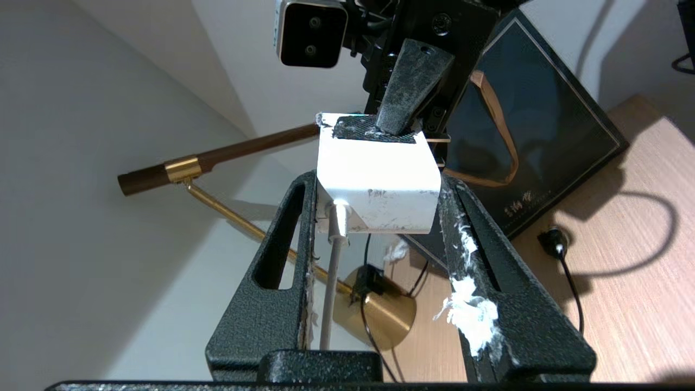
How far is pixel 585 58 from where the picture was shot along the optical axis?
498mm

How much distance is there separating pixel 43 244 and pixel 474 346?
20.14 inches

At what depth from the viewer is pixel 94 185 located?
1.613 ft

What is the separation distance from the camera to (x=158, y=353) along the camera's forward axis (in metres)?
0.443

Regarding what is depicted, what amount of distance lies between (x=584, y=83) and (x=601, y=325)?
34.5 centimetres

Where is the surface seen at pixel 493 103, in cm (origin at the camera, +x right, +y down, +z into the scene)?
(17.7, -11.5, 42.8)

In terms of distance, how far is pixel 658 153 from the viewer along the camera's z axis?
1.414ft

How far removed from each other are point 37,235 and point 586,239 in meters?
0.662

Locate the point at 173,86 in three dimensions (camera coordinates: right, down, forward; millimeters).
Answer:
(-316, -210, 662)

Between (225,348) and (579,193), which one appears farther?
(579,193)

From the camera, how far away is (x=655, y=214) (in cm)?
39.0

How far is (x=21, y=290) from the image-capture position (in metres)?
0.391

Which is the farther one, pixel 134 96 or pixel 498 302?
pixel 134 96

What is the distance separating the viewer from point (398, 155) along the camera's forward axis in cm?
14.4

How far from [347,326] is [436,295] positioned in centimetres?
16.4

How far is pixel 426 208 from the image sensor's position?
0.139m

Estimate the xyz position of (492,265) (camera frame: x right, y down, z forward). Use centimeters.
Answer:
(4.0, 1.8, 9.6)

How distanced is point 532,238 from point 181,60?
642 mm

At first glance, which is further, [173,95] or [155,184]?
[173,95]

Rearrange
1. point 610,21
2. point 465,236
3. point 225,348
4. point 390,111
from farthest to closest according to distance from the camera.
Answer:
point 610,21
point 390,111
point 465,236
point 225,348

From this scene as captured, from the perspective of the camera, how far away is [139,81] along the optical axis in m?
0.621

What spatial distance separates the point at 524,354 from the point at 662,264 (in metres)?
0.396

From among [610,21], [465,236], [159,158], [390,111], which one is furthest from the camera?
[159,158]
